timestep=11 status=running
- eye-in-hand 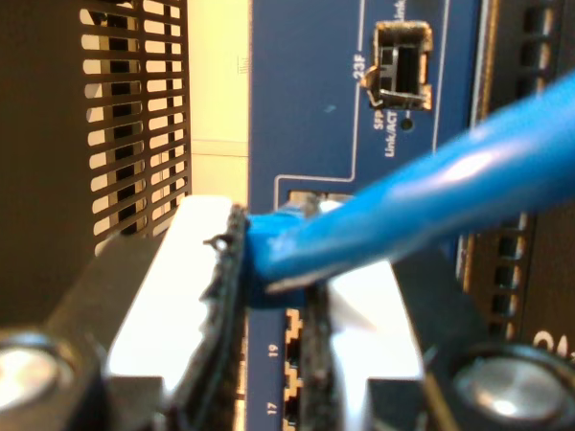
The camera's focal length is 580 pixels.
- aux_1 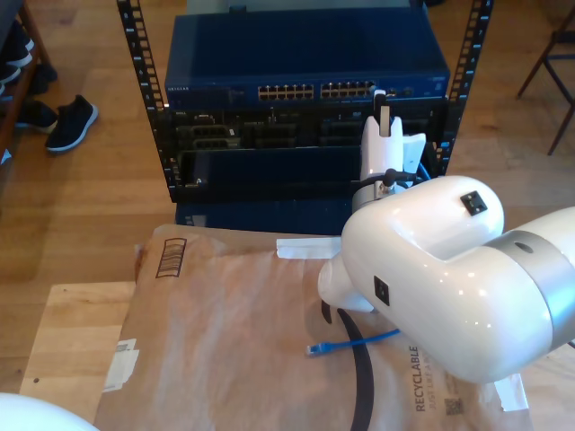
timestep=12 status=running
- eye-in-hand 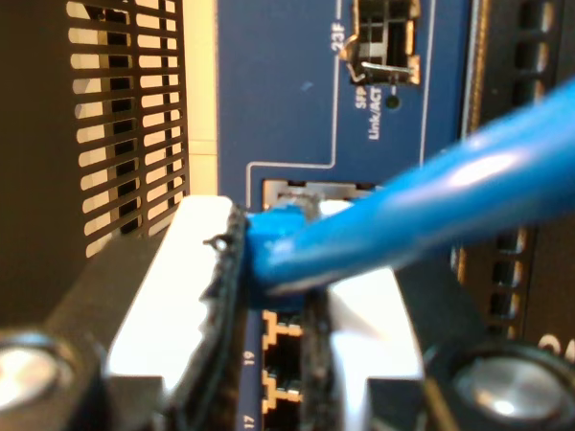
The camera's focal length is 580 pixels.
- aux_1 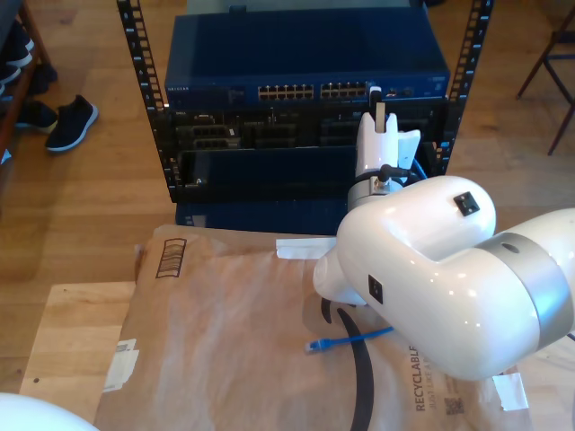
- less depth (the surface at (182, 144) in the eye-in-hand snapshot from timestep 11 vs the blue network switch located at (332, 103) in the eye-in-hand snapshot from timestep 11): The blue network switch located at (332, 103) in the eye-in-hand snapshot from timestep 11.
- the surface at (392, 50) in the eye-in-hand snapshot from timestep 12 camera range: 9.8 centimeters.
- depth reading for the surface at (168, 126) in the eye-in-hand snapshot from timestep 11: 47.8 centimeters.
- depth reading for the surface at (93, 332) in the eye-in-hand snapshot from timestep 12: 7.1 centimeters.
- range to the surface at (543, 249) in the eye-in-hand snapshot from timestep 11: 10.4 centimeters.
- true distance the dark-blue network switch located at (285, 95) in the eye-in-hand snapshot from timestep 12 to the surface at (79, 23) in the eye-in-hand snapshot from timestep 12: 27.6 centimeters.
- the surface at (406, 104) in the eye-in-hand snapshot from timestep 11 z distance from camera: 11.3 centimeters.
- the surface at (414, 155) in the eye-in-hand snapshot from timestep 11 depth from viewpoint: 11.5 centimeters.
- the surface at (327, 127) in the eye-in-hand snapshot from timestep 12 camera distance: 10.4 centimeters.
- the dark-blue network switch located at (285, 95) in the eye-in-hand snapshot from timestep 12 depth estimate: 10.4 centimeters.
